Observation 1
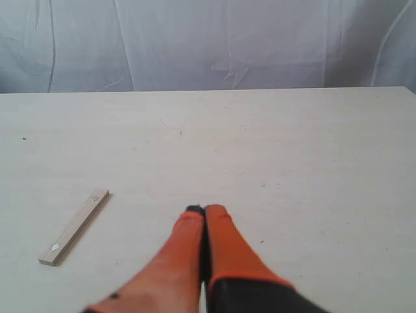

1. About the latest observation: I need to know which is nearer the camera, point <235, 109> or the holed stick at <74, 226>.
the holed stick at <74, 226>
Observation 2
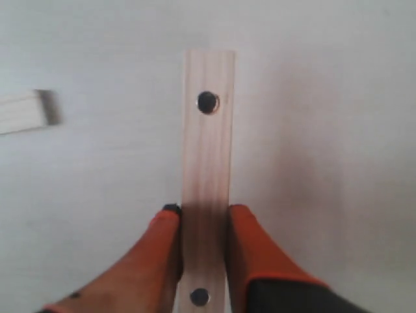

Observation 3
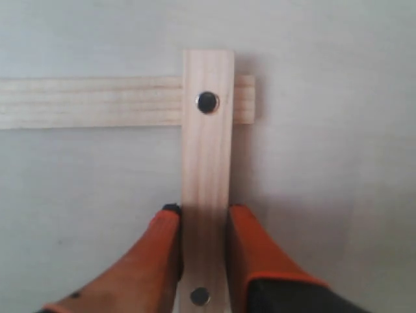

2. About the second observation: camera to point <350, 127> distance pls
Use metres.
around 0.148 meters
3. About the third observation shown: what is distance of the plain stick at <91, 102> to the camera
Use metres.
around 0.112 meters
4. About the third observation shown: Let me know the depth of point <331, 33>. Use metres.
around 0.122 meters
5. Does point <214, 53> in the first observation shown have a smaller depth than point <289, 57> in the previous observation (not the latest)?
no
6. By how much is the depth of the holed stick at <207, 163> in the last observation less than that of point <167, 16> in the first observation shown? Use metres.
0.633 meters
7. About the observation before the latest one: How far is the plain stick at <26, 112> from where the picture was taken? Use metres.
around 0.158 meters
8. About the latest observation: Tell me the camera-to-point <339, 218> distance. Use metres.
around 0.135 meters
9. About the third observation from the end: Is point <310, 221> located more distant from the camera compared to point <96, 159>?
no
